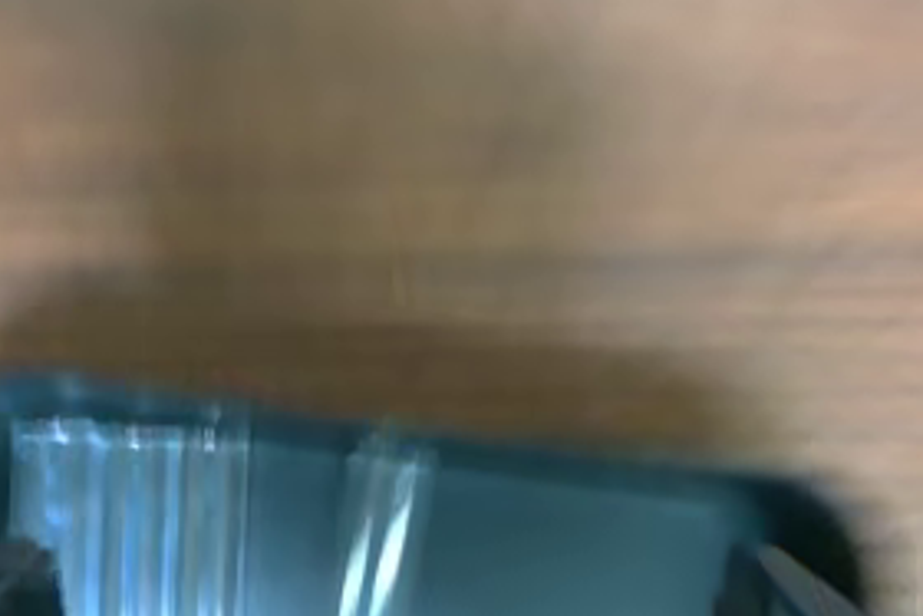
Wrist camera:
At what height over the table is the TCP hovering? I'd estimate 13.9 cm.
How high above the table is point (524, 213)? Its height is 0.0 cm.
